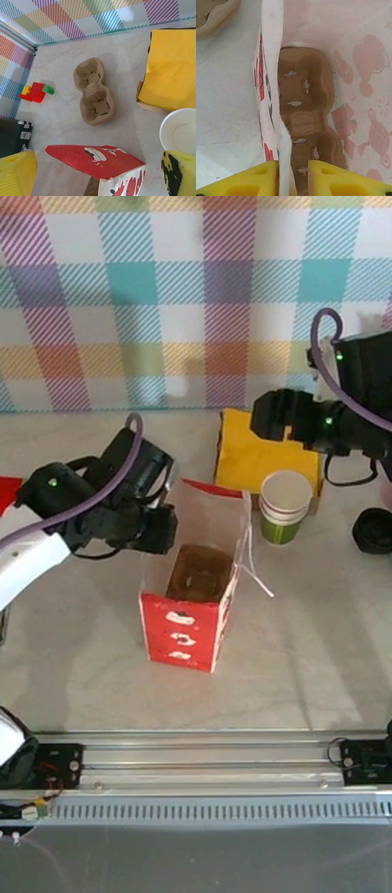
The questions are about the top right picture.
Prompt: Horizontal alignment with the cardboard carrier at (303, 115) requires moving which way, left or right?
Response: right

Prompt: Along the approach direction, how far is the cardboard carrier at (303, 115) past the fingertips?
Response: ~7.3in

